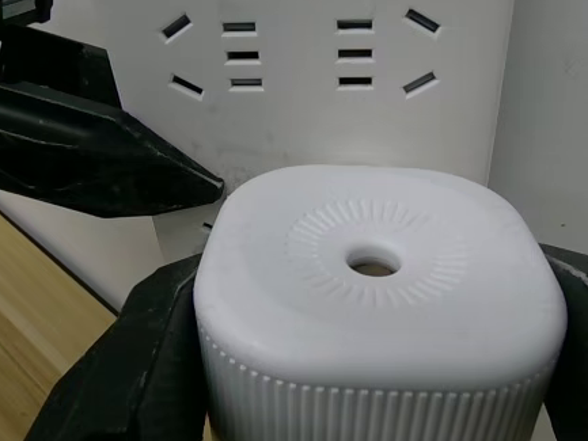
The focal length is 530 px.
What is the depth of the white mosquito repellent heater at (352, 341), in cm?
7.2
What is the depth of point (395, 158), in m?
0.122
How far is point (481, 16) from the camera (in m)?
0.104
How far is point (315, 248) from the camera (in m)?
0.085
